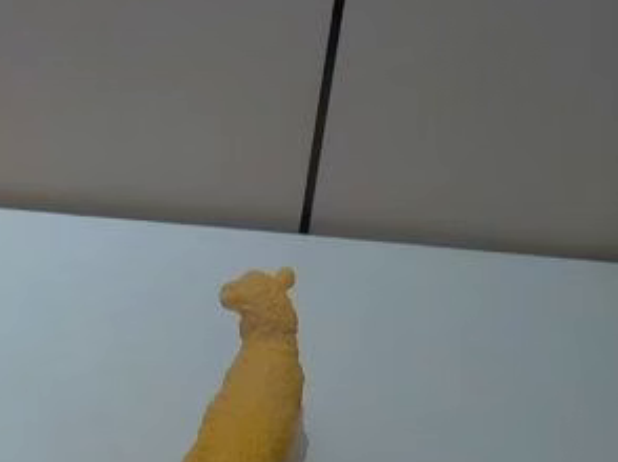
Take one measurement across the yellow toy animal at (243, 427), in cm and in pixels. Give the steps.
Physical size ≈ 3.0 cm
Edge pixels: (201, 418), (298, 440)
Size in pixels = √((298 − 201)² + (440 − 418)²) = 99 px
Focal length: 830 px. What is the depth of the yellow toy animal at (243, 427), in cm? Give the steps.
Depth = focal length × physical size / size in pixels = 830 × 3.0 / 99 = 25.2 cm
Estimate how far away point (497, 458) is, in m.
0.321
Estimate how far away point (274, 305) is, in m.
0.267
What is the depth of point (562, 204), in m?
0.417
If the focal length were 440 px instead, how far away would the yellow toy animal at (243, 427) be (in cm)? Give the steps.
Depth = focal length × physical size / size in pixels = 440 × 3.0 / 99 = 13.3 cm
